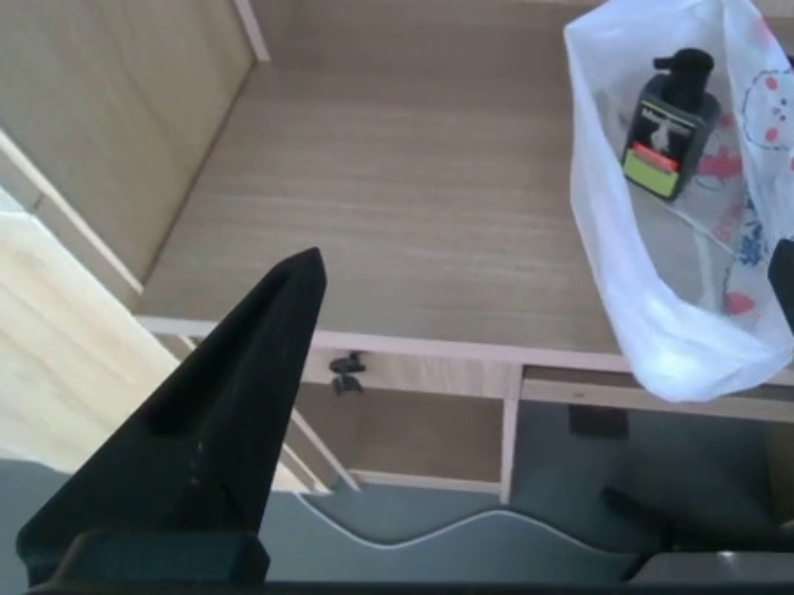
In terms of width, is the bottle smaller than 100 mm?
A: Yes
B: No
A
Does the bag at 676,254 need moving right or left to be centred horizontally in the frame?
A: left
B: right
A
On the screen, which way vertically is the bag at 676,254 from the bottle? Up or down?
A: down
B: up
A
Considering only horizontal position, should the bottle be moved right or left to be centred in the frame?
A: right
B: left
B
